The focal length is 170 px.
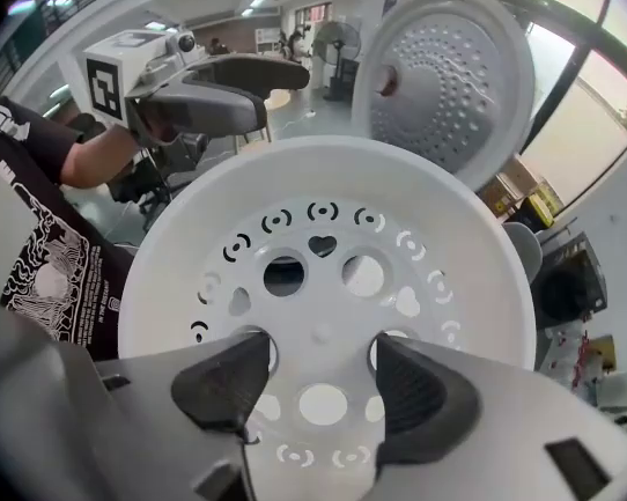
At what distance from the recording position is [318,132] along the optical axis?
2.585 m

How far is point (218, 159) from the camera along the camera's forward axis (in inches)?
82.68

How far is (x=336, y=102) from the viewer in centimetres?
336.3

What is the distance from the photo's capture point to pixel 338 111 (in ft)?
10.079

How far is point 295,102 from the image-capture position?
10.976ft

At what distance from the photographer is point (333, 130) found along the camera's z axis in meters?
2.641

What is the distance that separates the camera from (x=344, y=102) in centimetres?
337.6
